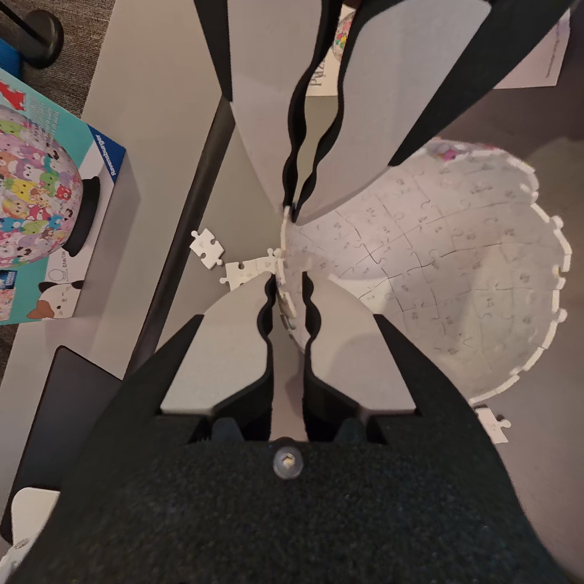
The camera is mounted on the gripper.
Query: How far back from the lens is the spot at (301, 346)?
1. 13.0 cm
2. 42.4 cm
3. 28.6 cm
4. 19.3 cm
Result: 1
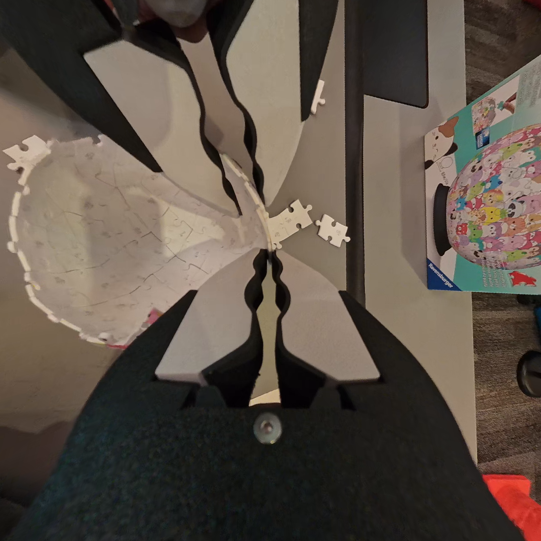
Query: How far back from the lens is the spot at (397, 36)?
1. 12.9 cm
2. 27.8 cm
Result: 2
